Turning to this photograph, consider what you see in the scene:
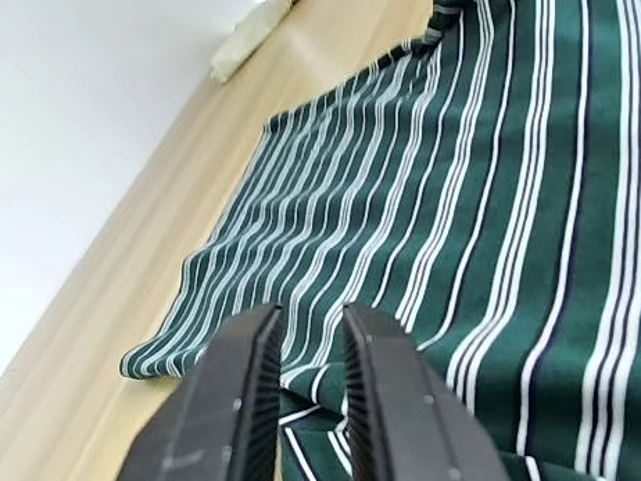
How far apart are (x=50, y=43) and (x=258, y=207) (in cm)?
58.5

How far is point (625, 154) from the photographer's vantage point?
163 mm

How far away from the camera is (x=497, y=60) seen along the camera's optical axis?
0.250 meters

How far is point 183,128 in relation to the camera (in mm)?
754

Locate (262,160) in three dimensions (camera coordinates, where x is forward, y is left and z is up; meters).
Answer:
(0.427, 0.058, 0.081)

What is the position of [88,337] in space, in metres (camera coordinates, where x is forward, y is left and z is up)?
(0.466, 0.266, -0.111)

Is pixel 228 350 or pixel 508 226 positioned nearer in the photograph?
pixel 228 350

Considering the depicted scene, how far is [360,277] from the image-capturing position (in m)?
0.224

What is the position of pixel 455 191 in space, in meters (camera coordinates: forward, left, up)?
(0.212, -0.067, 0.024)

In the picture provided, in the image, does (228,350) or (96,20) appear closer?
(228,350)

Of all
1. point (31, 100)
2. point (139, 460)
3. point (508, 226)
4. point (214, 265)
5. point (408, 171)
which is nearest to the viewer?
point (139, 460)

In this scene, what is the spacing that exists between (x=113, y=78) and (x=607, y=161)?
0.804 m

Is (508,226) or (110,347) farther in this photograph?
(110,347)

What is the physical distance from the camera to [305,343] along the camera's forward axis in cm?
22.0

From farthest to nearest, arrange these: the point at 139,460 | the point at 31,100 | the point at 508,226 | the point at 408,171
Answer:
the point at 31,100
the point at 408,171
the point at 508,226
the point at 139,460

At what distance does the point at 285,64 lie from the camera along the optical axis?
577mm

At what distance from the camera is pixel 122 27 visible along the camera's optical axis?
2.548ft

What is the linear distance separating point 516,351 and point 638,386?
0.033m

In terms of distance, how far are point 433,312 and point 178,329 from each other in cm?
23.1

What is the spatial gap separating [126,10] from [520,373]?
0.902 metres

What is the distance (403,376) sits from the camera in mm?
66

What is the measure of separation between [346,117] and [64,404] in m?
0.378

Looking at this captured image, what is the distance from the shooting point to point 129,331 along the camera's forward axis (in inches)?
15.59
